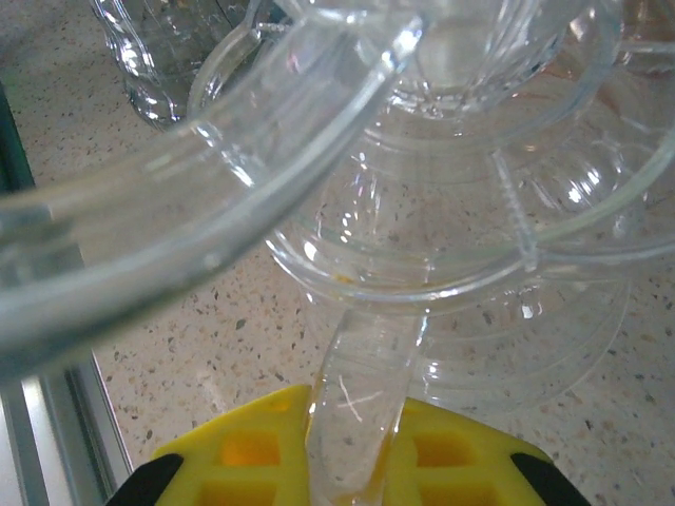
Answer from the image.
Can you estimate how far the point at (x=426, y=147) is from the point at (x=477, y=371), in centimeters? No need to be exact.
10 centimeters.
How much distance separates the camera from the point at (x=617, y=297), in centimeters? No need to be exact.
14 centimeters.
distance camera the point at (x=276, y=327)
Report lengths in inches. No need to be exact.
7 inches.
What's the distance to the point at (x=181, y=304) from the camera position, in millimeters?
181 millimeters.
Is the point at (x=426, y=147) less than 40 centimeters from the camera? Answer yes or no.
Yes.
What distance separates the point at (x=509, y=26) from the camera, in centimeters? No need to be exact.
19 centimeters.
